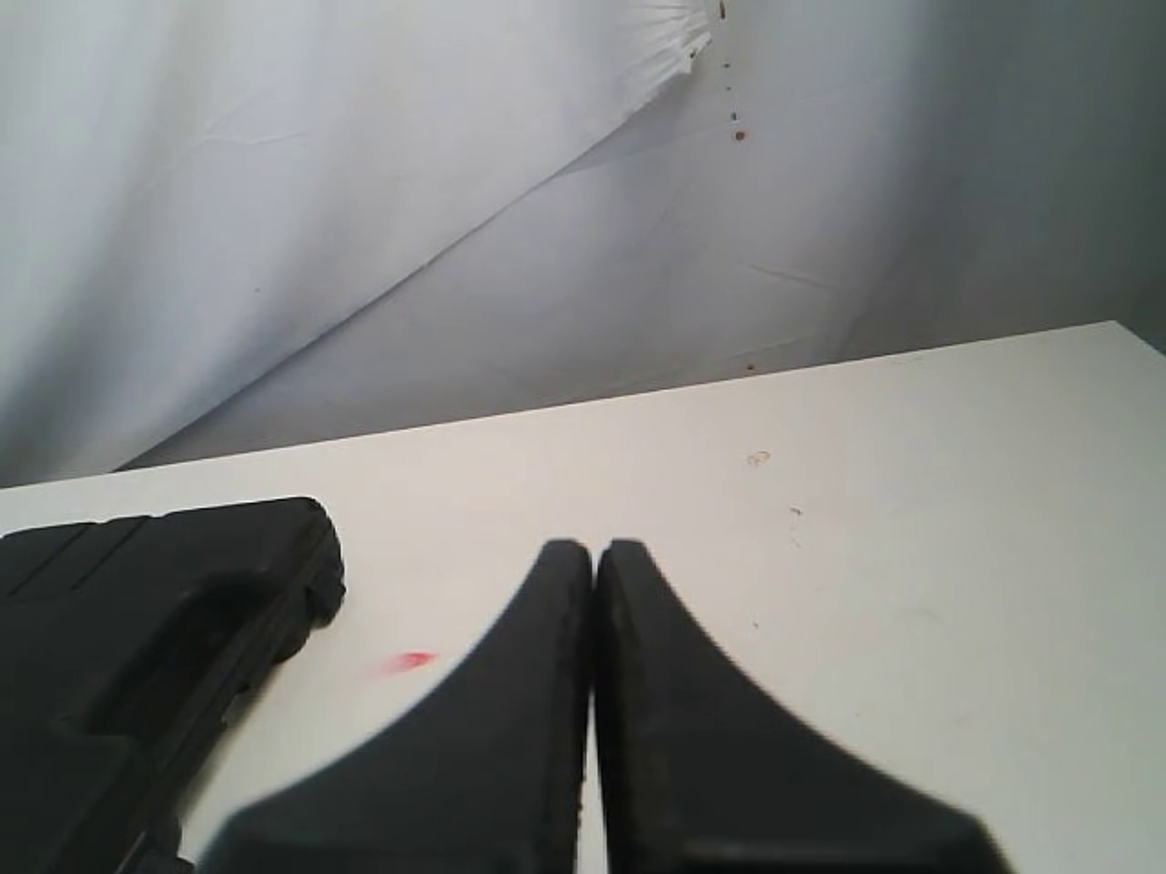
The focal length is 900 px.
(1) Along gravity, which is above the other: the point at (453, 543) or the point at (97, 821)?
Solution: the point at (97, 821)
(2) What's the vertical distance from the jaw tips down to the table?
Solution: around 21.2 cm
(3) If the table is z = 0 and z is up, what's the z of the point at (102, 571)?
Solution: around 5.5 cm
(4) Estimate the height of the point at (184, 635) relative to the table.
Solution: around 4.1 cm
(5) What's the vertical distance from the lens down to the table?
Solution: around 29.1 cm
